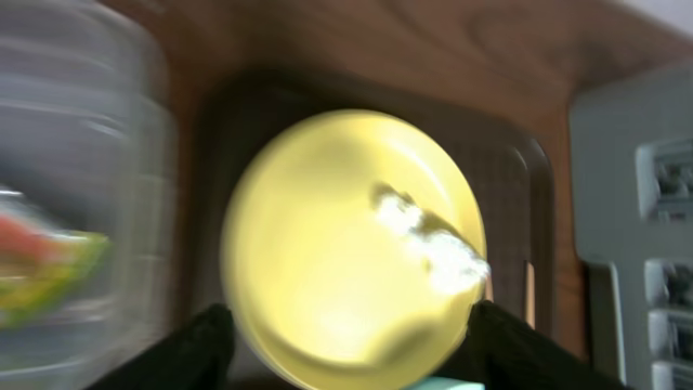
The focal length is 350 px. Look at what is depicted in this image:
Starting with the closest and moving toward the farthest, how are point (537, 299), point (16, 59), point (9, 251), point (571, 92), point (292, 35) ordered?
point (9, 251)
point (16, 59)
point (292, 35)
point (537, 299)
point (571, 92)

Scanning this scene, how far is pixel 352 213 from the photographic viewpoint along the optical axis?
0.25m

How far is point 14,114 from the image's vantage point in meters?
0.18

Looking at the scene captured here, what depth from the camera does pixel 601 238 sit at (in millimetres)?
318

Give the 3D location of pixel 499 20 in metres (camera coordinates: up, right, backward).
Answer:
(0.170, 0.146, -0.338)

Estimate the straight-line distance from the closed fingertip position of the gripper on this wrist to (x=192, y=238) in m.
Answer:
0.15

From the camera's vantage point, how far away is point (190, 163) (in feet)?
0.70

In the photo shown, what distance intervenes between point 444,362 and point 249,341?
0.15m

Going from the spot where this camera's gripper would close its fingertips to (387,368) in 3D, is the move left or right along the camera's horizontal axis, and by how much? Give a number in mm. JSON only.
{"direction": "right", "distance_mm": 27}

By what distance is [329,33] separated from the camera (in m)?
0.27

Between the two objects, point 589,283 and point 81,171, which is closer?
point 81,171

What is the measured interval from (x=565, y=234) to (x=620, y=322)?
8.5cm

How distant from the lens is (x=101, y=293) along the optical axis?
0.19m

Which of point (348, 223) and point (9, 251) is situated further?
point (348, 223)

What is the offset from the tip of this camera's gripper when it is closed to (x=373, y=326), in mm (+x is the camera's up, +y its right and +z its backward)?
(-58, 18, -151)

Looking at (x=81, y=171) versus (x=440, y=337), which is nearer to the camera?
(x=81, y=171)

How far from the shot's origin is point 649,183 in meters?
0.29

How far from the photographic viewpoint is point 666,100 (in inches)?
11.20

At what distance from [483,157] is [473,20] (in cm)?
13.2

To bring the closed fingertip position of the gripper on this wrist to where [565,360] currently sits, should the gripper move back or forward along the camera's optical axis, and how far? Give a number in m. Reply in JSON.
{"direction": "back", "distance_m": 0.032}

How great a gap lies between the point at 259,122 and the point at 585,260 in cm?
31.8

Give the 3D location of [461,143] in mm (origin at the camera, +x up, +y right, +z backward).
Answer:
(44, 95, -295)

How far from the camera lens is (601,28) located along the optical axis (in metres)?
0.40

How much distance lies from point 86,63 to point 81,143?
0.05 metres

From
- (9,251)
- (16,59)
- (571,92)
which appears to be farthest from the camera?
(571,92)

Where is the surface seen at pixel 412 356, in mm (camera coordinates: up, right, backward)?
(-114, 45, -248)

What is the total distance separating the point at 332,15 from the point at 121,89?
0.16 metres
